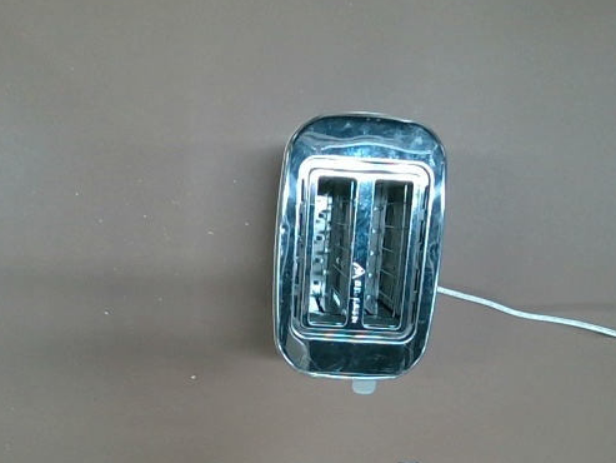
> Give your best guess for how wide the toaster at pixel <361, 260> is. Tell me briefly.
Best guess: 154 mm.
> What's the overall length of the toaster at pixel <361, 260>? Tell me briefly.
around 244 mm
